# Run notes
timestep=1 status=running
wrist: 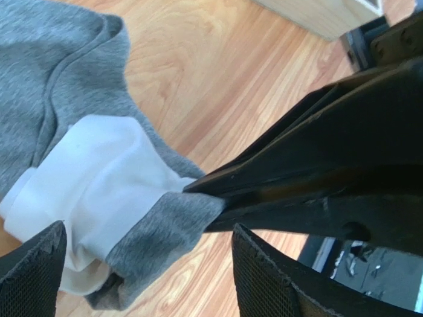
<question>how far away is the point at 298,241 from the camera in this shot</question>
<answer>About 311 millimetres.</answer>
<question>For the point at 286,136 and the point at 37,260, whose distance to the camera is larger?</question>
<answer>The point at 286,136.</answer>
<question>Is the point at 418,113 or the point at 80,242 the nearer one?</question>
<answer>The point at 418,113.</answer>
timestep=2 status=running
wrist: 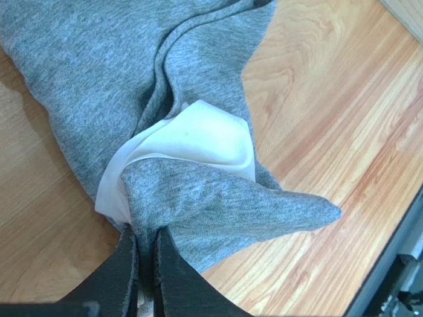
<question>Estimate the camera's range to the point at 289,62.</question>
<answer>About 227 millimetres.</answer>
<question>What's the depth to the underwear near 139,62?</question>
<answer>About 138 millimetres.</answer>
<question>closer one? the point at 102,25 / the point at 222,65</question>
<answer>The point at 102,25.</answer>
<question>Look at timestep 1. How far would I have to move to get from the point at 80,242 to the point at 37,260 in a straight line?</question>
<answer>About 35 millimetres.</answer>
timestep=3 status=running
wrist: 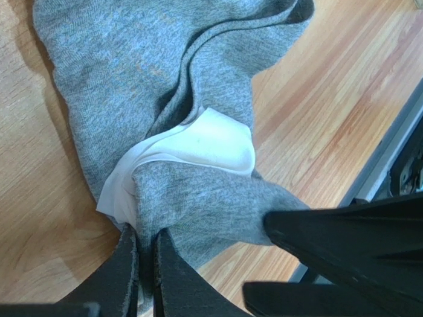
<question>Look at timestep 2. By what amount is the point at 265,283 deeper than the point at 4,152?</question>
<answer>About 99 millimetres.</answer>
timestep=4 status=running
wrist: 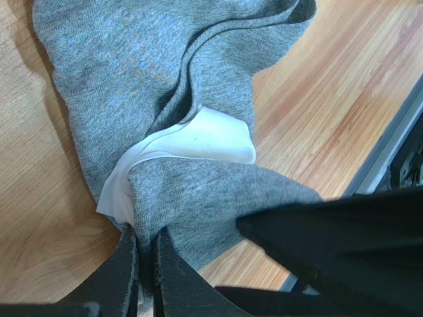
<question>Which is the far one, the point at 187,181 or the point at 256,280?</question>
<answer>The point at 256,280.</answer>
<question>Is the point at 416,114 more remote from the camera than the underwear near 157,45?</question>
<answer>Yes.</answer>
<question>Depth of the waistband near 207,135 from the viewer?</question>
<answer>About 150 millimetres.</answer>
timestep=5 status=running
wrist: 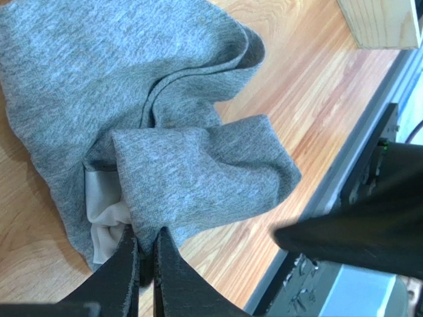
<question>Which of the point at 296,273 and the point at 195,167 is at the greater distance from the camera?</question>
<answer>The point at 296,273.</answer>
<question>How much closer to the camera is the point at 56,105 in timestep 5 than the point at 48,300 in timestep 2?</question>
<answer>21 millimetres.</answer>
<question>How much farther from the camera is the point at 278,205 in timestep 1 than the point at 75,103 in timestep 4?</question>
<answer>28 millimetres.</answer>
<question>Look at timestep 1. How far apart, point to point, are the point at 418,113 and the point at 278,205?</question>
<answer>About 63 millimetres.</answer>
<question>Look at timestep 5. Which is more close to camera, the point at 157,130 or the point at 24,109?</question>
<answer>The point at 24,109.</answer>
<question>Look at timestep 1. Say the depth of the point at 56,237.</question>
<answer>About 123 millimetres.</answer>
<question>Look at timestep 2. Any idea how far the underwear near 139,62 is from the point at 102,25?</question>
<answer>About 17 millimetres.</answer>
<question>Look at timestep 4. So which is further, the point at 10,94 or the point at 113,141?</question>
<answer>The point at 113,141.</answer>
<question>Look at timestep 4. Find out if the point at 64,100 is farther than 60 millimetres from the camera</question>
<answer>Yes.</answer>
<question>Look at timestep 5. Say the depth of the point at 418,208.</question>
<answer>About 160 millimetres.</answer>
